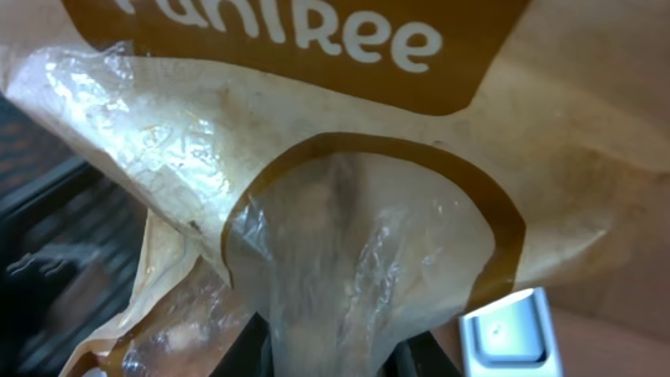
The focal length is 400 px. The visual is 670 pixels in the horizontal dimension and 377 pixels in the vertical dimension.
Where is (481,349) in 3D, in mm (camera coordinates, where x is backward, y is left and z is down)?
(-400, -148, 161)

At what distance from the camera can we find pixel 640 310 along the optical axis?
440 millimetres

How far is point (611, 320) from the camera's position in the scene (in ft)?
1.536

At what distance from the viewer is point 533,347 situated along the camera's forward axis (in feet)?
1.285

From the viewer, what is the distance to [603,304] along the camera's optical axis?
461 millimetres

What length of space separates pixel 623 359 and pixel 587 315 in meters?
0.057

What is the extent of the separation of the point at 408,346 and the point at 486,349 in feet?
1.242

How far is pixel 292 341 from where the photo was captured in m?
0.078

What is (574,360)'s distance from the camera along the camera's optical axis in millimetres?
443

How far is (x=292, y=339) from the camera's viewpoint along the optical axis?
0.078 metres

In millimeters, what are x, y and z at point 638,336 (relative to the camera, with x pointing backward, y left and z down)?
(-452, -353, 172)

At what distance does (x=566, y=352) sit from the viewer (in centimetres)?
45.1

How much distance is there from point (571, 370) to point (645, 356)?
8.6cm

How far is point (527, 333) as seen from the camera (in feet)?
1.310

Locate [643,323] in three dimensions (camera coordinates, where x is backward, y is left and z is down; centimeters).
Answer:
(-44.8, -35.5, 15.5)
